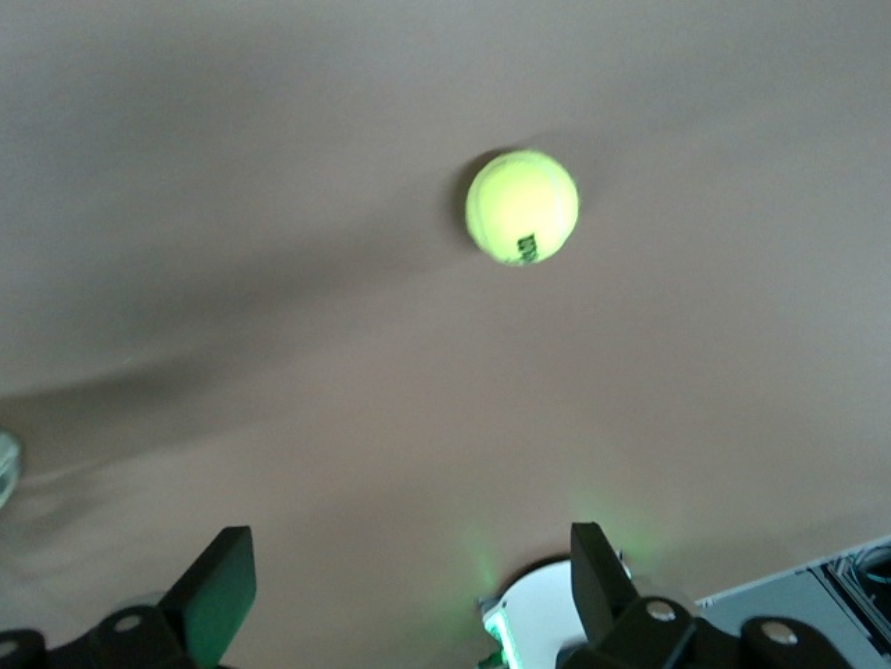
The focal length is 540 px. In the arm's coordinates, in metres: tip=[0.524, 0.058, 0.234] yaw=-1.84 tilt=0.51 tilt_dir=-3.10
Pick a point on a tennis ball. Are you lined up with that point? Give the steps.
Tennis ball: pixel (521, 195)
Going straight down, the gripper lands at: (367, 229)
Error right in the image ≈ 0.087 m
Error up in the image ≈ 0.034 m
Image right, in the arm's axes = (cos(yaw), sin(yaw)) = (cos(-1.84), sin(-1.84)) = (-0.266, -0.964)
Image up, in the arm's axes = (-sin(yaw), cos(yaw)) = (0.964, -0.266)
Move = error right * image right + error up * image up = 0.087 * (-0.266, -0.964) + 0.034 * (0.964, -0.266) = (0.010, -0.093) m
New position = tip + move = (0.524, 0.058) + (0.010, -0.093) = (0.534, -0.035) m
Length of the move = sqrt(0.010^2 + (-0.093)^2) = 0.094 m
Lined up (within 0.02 m)? 0.094 >= 0.02, so no
